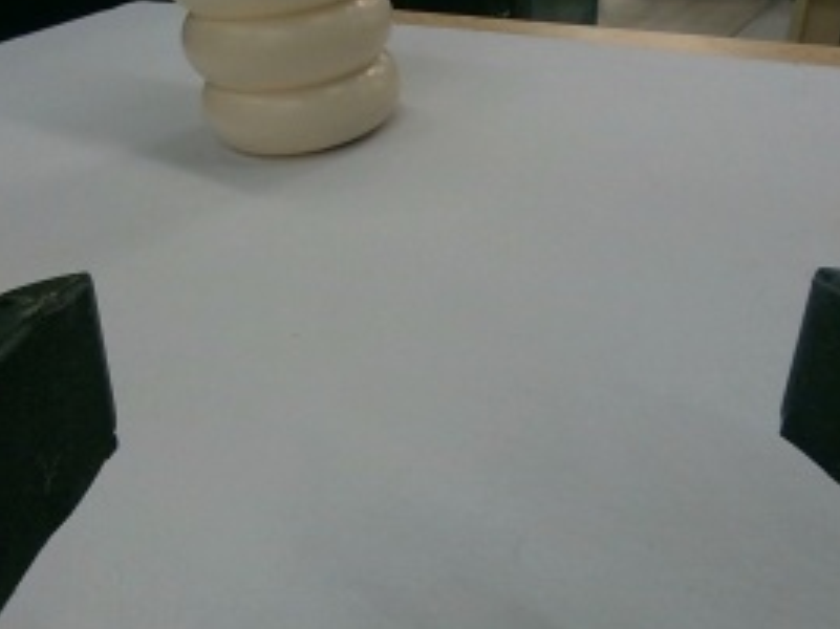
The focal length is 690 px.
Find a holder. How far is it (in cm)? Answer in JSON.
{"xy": [284, 39], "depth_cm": 29.8}
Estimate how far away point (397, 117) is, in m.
0.364
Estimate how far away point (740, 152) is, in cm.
28.9
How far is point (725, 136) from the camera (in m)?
0.301
